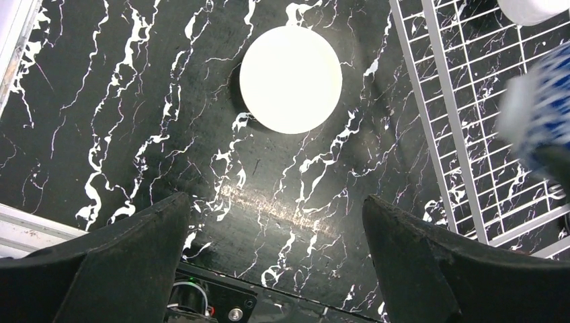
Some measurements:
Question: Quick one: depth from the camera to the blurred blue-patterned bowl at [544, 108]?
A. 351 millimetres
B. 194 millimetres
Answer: B.

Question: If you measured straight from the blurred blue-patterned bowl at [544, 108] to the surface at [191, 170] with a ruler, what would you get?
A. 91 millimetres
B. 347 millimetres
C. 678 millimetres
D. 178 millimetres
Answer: B.

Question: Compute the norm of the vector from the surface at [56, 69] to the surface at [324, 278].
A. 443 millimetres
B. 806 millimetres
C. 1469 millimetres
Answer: A.

